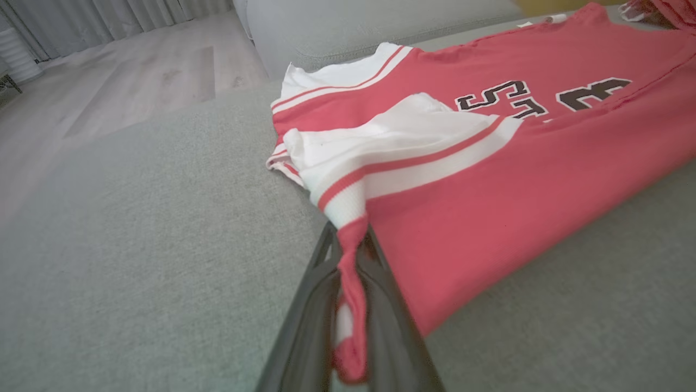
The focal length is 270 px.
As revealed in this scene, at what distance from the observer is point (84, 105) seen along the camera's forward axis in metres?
1.404

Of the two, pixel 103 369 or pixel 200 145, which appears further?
pixel 200 145

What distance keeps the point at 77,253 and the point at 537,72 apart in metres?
0.387

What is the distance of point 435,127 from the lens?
0.169 m

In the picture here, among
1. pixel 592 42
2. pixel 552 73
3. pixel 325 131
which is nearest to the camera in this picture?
pixel 325 131

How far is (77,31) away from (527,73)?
3927 millimetres

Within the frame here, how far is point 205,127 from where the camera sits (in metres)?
0.259

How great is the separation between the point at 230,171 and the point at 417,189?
0.139 metres

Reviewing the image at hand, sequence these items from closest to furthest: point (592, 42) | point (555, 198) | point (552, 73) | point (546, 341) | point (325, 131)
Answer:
1. point (546, 341)
2. point (555, 198)
3. point (325, 131)
4. point (552, 73)
5. point (592, 42)

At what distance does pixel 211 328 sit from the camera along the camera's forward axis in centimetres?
12.4

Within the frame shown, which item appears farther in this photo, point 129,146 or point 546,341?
point 129,146

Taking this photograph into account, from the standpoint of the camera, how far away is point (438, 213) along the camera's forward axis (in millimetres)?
131

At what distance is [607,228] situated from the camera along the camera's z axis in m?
0.134

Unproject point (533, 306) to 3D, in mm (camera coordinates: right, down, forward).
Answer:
(82, 44, 115)

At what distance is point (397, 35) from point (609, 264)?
52.4cm

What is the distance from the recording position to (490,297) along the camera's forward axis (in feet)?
0.390

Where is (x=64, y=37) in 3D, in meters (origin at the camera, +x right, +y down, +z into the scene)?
(-2.790, -1.674, 2.408)

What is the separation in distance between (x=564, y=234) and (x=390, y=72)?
20.7 centimetres

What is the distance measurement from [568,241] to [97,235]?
29.0 centimetres

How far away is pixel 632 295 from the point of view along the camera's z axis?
0.113 m

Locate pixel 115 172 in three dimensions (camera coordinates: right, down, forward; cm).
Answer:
(-20.8, -3.1, 23.1)

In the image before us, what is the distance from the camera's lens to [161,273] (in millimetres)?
147

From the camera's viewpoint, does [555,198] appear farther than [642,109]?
No
